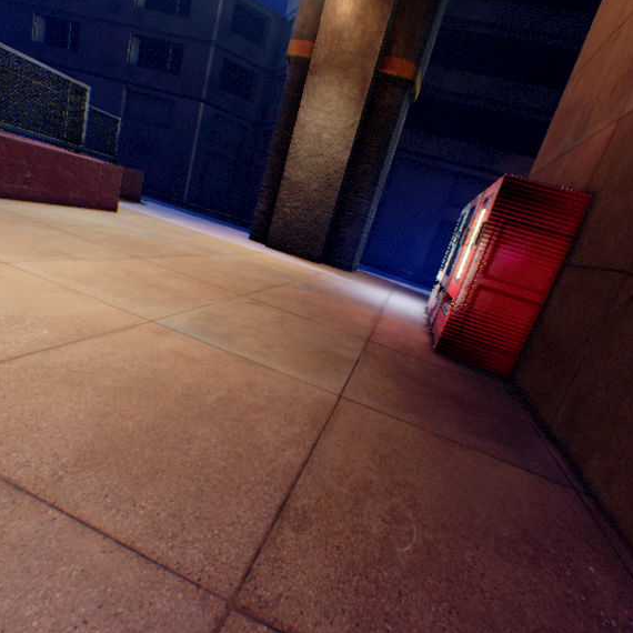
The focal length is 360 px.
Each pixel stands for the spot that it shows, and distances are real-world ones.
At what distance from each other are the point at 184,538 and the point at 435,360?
322 cm

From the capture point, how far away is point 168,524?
1.17 m

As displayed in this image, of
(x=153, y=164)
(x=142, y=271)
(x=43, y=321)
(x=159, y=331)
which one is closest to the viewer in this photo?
(x=43, y=321)

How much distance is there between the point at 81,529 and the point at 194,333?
5.63 feet

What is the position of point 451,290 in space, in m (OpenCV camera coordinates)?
(1.72, -0.33, 4.52)

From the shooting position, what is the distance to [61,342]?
2.04 m

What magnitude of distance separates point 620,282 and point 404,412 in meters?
1.82

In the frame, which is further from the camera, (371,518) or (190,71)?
(190,71)

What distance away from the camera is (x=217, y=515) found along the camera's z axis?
1251 millimetres

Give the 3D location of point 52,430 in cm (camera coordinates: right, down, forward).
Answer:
(-104, 45, 141)

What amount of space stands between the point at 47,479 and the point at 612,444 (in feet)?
9.13

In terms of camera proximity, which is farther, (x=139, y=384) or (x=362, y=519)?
(x=139, y=384)

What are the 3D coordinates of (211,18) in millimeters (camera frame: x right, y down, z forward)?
(-5820, -16566, 19706)

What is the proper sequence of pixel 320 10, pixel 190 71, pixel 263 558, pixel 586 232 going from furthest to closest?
pixel 190 71, pixel 320 10, pixel 586 232, pixel 263 558

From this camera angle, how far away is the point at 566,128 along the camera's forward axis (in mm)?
5076

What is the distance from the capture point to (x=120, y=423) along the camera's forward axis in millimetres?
1551

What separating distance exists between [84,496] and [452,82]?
70.0 ft

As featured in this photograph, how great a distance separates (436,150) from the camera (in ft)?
58.9

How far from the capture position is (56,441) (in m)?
1.36

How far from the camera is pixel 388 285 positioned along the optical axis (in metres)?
8.90

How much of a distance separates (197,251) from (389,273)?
1212cm

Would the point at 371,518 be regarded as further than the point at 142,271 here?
No

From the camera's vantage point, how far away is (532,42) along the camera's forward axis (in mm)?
16146
